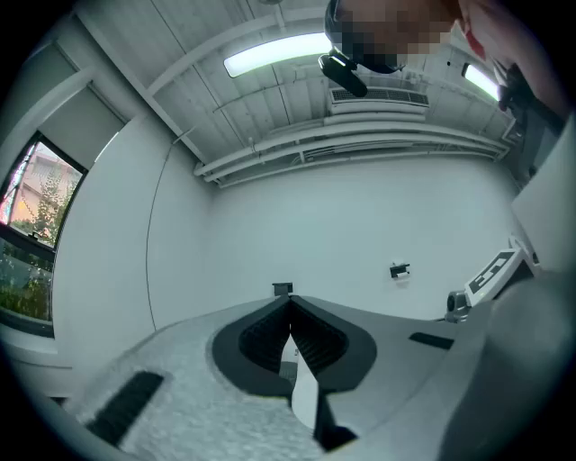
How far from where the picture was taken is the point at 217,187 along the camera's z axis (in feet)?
6.99

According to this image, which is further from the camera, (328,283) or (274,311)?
(328,283)

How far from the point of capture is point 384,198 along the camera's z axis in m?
1.37

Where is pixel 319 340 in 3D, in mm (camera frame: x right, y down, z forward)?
(19, 70, 69)

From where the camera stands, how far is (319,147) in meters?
1.48

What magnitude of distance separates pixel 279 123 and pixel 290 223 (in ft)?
4.38

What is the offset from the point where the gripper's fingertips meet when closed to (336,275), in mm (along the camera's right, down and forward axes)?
(453, 389, 1111)

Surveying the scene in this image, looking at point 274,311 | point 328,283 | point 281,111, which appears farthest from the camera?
point 281,111

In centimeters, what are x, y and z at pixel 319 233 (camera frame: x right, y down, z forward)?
(32.8, 5.0, 141.2)

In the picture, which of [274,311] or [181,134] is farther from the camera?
[181,134]

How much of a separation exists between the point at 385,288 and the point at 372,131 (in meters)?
1.81

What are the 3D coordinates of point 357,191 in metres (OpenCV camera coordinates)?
(0.834, -0.451, 1.489)

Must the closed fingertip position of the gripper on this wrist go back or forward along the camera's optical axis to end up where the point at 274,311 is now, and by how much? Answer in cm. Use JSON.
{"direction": "back", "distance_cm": 2.6}

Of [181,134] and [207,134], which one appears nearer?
[181,134]

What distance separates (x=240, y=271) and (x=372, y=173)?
203.9 cm

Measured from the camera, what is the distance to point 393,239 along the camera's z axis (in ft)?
3.91

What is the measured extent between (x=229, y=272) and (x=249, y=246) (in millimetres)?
404

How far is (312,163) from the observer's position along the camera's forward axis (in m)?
1.71

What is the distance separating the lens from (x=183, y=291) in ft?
4.00

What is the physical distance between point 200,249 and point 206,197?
82.4 centimetres

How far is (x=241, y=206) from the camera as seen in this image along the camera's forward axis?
1.82m

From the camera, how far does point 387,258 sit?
114.4 cm

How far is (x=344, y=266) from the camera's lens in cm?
123.0

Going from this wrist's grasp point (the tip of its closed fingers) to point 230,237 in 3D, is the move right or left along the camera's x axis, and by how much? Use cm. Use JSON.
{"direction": "left", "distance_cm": 74.6}

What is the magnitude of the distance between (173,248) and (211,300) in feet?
2.48

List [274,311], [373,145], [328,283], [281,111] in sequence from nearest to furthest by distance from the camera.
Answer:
1. [274,311]
2. [328,283]
3. [281,111]
4. [373,145]

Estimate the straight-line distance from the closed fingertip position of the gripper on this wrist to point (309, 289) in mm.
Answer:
1252
